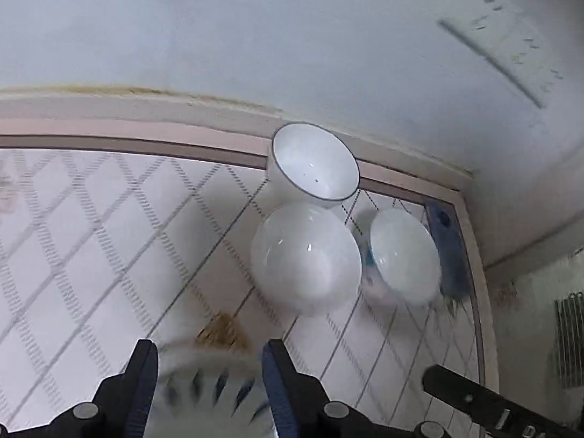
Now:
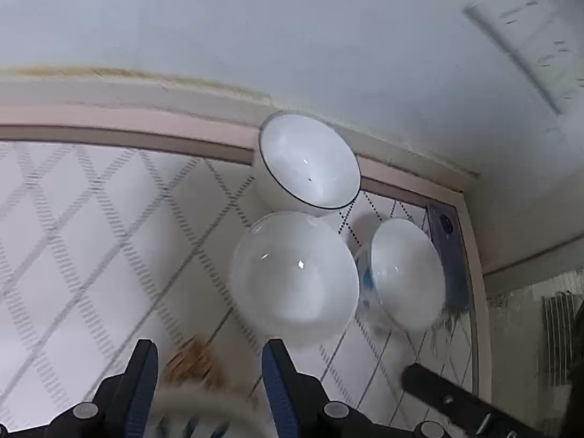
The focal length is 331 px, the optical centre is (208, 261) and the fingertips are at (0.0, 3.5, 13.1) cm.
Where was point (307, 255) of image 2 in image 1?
[315, 240]
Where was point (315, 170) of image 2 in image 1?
[321, 172]
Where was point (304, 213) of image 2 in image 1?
[311, 203]
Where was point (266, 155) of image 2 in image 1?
[278, 158]
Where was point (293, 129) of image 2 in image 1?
[300, 137]
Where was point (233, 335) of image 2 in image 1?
[255, 309]
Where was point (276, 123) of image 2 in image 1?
[285, 132]
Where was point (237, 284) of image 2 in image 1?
[257, 266]
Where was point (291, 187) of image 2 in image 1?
[300, 184]
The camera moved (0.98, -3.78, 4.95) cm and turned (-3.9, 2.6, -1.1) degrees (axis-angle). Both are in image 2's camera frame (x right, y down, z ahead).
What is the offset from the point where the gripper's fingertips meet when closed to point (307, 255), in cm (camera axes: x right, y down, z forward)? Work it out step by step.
Same point in image 1: (315, 240)
Lens distortion: small
Without the rotation = (315, 240) rotated by (3.9, -2.6, 1.1) degrees = (300, 220)
Disparity in y = 220 − 255 = -35 px
Pixels from centre = 220 − 261 = -41 px
Depth = (focal length × move down − pixels from centre × move ahead) ÷ disparity = (331 × (-3.78) − (-41) × 4.95) ÷ (-35) = (-1251.18 − (-202.95)) ÷ (-35) = -1048.23 ÷ (-35) = 29.9 cm
Right of the camera ≈ 9.2 cm
Down from the camera ≈ -0.6 cm
From the fingertips = (right, down, depth) − fingertips = (9.2, -0.6, 29.9) − (0.0, 3.5, 13.1) = (9.2, -4.1, 16.8) cm
Would closing now pinch that exact spot? no
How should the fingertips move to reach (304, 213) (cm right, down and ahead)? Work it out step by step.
Same point in image 1: (311, 203)
Lens distortion: small
Without the rotation = (311, 203) rotated by (3.9, -2.6, 1.1) degrees = (297, 182)
Disparity in y = 182 − 213 = -31 px
Pixels from centre = 182 − 261 = -79 px
Depth = (focal length × move down − pixels from centre × move ahead) ÷ disparity = (331 × (-3.78) − (-79) × 4.95) ÷ (-31) = (-1251.18 − (-391.05)) ÷ (-31) = -860.13 ÷ (-31) = 27.7 cm
Right of the camera ≈ 8.4 cm
Down from the camera ≈ -4.2 cm
From the fingertips = (right, down, depth) − fingertips = (8.4, -4.2, 27.7) − (0.0, 3.5, 13.1) = (8.4, -7.7, 14.6) cm
Would closing now pinch that exact spot? no
